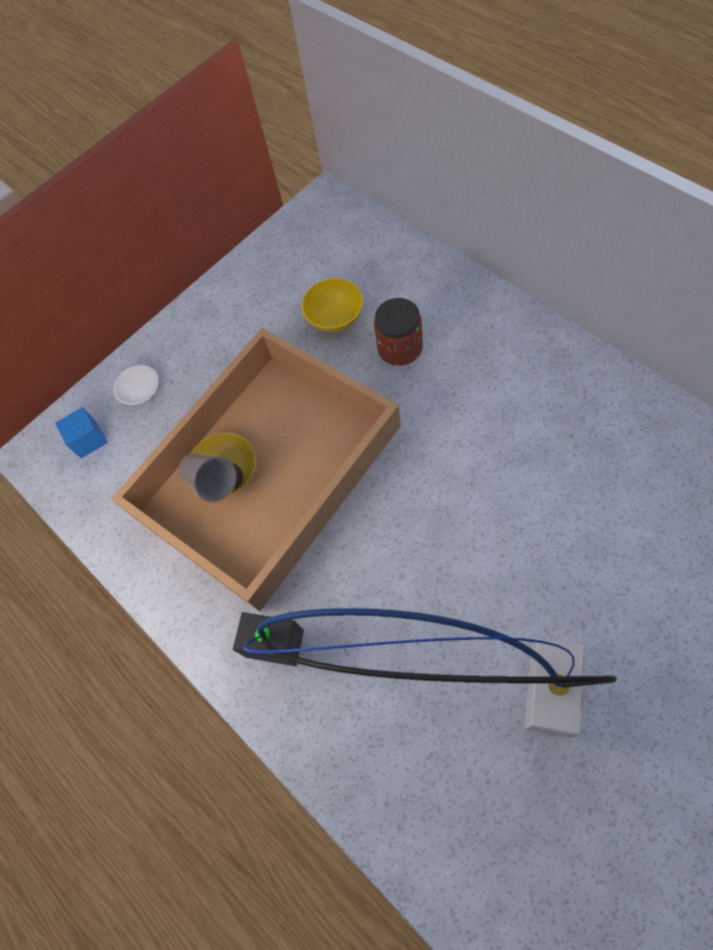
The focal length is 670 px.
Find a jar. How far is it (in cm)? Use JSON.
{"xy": [398, 331], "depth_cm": 114.1}
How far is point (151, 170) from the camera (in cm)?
140.4
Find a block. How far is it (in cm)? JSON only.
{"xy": [81, 432], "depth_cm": 118.3}
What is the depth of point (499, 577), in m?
1.05
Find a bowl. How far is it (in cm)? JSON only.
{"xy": [332, 304], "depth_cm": 129.8}
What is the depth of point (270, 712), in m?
1.01
